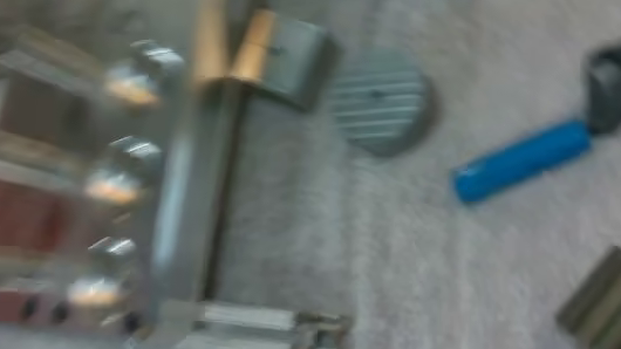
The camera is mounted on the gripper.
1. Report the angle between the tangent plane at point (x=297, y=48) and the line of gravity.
89°
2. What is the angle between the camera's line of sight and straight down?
31°
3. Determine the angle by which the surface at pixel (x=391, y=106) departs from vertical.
84°
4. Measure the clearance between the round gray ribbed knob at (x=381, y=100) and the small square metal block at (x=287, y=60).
19 millimetres
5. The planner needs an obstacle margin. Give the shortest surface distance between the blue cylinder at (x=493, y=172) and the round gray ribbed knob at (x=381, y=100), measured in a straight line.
30 millimetres
